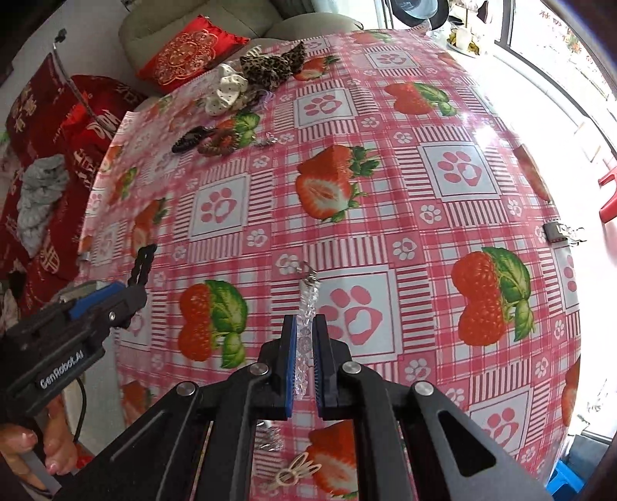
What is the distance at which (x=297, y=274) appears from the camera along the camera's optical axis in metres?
0.194

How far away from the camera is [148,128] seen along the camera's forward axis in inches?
15.39

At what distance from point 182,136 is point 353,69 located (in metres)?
0.280

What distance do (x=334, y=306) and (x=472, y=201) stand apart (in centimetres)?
15.5

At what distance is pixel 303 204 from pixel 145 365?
0.824 ft

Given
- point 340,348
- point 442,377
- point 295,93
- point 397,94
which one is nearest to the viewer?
point 340,348

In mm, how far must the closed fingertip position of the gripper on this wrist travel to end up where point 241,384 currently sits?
66

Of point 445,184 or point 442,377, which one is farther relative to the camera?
point 445,184

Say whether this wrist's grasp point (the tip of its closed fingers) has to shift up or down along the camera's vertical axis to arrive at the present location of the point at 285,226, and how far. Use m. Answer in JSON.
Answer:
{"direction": "up", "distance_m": 0.069}

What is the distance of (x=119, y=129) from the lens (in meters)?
0.411

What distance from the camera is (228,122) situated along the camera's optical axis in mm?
288

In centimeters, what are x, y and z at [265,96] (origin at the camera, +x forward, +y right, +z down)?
(28.4, -5.5, -24.6)

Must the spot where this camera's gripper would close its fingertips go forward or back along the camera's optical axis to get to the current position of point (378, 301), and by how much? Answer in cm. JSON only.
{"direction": "forward", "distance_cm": 4.0}

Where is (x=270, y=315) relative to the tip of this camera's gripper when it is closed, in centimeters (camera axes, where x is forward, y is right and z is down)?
(6.1, -2.7, 0.6)

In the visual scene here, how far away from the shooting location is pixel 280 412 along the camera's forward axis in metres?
0.062

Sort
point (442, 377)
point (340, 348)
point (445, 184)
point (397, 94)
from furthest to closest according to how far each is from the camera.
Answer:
point (397, 94), point (445, 184), point (442, 377), point (340, 348)

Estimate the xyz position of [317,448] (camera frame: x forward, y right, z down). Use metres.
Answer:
(0.147, 0.012, 0.147)

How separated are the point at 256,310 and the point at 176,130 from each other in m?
0.359

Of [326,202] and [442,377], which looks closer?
[442,377]

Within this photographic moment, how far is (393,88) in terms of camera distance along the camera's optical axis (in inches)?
9.00

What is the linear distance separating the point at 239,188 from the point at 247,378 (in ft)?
0.697

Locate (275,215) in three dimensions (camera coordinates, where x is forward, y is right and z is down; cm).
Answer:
(21.6, -2.5, -4.5)

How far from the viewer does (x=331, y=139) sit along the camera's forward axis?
223mm

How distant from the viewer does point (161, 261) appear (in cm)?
24.4

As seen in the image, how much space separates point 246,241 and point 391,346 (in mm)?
154

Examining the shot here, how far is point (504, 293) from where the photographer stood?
14.0cm

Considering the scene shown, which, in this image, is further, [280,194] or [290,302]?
[280,194]
